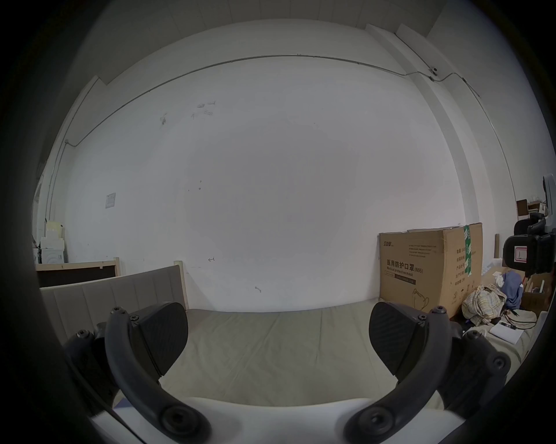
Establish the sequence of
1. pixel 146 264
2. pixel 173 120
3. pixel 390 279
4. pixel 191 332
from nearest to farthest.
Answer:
pixel 191 332, pixel 390 279, pixel 146 264, pixel 173 120

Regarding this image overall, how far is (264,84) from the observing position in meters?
1.290

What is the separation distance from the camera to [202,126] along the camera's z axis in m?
1.262

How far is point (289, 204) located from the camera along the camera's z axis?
3.844ft

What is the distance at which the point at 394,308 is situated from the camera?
0.062 m

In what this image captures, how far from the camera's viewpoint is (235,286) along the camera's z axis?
1127mm

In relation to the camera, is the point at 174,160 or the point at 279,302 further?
the point at 174,160

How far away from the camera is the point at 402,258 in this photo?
2.747 feet

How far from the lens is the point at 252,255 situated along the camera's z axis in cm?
114.6

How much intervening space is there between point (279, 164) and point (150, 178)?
4.014 ft

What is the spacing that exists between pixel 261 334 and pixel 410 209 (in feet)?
4.923

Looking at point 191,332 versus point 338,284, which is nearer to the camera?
point 191,332

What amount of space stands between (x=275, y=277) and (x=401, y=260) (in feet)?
2.837

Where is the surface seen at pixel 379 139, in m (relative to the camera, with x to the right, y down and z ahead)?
(0.928, -0.766, 1.200)

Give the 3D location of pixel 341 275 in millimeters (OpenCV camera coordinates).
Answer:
(465, 389, 1116)

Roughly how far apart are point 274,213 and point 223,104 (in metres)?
1.209

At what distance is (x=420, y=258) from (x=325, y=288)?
682 millimetres

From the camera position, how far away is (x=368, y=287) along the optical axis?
110.0 cm

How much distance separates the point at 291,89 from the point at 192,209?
1.454 metres

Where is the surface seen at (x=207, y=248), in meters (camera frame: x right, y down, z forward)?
(-0.535, 0.194, 1.160)

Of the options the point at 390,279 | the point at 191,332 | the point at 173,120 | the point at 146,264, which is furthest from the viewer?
the point at 173,120

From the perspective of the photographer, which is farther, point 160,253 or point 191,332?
point 160,253

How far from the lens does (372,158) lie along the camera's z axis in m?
1.186
